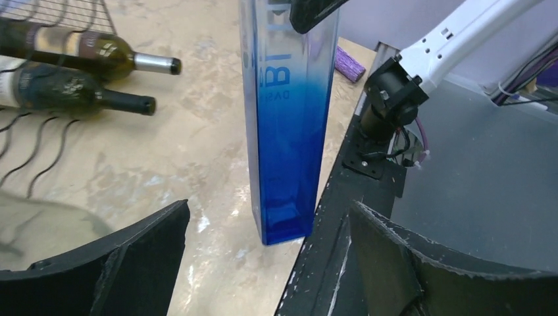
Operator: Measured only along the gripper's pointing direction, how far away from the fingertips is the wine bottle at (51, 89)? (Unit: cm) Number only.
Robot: 25.4
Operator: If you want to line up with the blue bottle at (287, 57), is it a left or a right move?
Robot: right
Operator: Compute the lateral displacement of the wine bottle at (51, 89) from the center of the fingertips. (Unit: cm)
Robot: left: 31.5
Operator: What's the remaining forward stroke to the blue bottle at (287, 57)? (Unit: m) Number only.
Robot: 0.101
